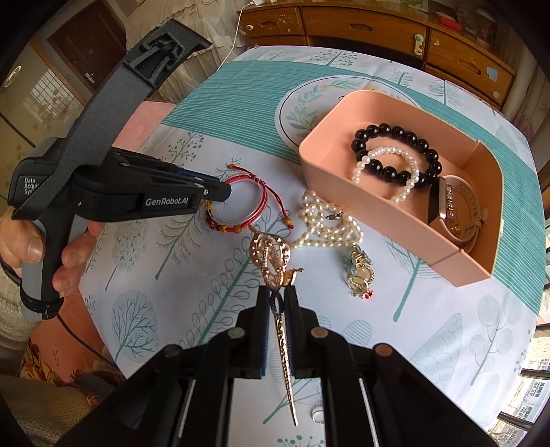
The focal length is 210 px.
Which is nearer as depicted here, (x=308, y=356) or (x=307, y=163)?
(x=308, y=356)

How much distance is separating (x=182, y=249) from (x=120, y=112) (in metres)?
0.158

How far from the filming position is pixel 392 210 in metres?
0.125

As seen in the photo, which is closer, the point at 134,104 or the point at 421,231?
the point at 134,104

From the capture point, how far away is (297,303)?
0.328 feet

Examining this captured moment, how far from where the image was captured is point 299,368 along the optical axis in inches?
2.61

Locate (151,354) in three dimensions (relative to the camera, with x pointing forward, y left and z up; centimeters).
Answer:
(17.2, 13.4, -12.7)

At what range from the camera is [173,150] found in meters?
0.269

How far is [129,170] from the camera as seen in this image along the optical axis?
0.089 meters

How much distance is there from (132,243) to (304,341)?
0.253 m

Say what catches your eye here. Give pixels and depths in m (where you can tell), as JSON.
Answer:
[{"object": "gold hairpin", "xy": [275, 268], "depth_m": 0.126}, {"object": "small silver ring", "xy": [318, 414]}]

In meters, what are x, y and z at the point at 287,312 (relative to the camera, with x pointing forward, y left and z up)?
(0.097, -0.006, -0.036)

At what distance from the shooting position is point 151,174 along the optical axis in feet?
0.345

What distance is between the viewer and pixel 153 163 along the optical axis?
0.158 metres

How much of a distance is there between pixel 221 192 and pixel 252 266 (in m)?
0.075

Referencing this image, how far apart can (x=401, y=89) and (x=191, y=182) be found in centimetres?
31.7

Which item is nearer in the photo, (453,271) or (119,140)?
(453,271)

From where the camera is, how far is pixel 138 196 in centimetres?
8.4
